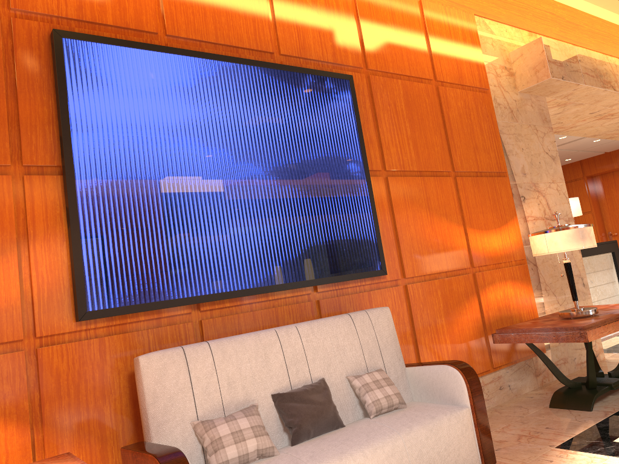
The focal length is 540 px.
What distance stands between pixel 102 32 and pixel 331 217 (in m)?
1.72

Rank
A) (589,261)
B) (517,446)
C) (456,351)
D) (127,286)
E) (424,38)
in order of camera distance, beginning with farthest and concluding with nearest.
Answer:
(589,261) → (424,38) → (456,351) → (517,446) → (127,286)

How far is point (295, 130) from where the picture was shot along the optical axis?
11.3 ft

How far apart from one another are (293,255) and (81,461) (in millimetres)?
1592

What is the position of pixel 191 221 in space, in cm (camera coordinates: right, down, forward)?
(-64, 6, 290)

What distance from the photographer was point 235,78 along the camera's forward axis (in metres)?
3.27

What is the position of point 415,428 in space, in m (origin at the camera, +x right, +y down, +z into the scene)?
(0.52, 1.08, 2.65)

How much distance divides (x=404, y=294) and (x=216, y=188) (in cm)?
161

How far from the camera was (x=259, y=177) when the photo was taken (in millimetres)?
3218

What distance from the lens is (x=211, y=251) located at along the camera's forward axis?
293 centimetres

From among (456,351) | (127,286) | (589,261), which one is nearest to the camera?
(127,286)

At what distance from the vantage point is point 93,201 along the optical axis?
103 inches

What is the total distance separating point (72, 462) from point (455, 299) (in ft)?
9.52

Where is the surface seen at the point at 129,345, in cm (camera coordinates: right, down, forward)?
(-88, 66, 263)

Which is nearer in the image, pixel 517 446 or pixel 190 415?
pixel 190 415

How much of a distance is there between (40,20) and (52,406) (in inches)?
74.2

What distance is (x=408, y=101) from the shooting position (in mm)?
4275

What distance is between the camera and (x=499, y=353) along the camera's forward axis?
14.0ft

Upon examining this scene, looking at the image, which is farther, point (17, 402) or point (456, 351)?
point (456, 351)

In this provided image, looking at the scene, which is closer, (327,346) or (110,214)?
(110,214)

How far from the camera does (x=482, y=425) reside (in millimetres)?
2883

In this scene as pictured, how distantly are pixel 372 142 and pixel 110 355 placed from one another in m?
2.30

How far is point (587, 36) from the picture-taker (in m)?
6.59
